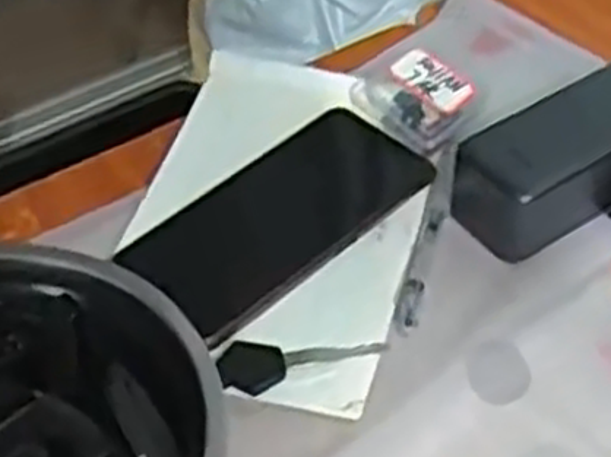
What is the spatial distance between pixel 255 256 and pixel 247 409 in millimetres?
249

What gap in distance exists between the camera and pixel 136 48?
149.9cm

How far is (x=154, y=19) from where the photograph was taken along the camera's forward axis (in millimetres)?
1433

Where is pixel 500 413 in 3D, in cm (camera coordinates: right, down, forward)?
(8.8, 8.4, 46.3)

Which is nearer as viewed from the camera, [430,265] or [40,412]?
[40,412]

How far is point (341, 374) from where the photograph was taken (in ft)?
1.573

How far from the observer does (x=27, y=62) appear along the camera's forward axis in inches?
61.11

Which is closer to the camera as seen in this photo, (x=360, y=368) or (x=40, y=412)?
(x=40, y=412)

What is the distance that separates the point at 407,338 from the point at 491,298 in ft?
0.162

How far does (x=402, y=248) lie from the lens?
1.722ft

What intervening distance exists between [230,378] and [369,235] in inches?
4.21

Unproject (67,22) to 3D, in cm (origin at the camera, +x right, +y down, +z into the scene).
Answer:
(-33.9, -29.4, 150.0)

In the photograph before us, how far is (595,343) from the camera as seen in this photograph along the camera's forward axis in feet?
1.597

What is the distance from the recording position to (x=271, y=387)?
475 mm

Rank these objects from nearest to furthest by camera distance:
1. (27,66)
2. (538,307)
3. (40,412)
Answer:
(40,412)
(538,307)
(27,66)

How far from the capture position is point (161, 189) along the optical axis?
0.557 m

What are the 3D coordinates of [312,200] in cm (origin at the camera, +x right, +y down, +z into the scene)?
(0.4, -1.8, 68.8)

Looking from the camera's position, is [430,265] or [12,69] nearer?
[430,265]

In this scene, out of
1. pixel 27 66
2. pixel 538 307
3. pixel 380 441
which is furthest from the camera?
pixel 27 66

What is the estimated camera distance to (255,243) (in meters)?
0.702

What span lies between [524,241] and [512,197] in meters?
0.026

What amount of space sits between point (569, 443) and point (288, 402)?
12.7 centimetres

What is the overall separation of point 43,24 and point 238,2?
425 millimetres
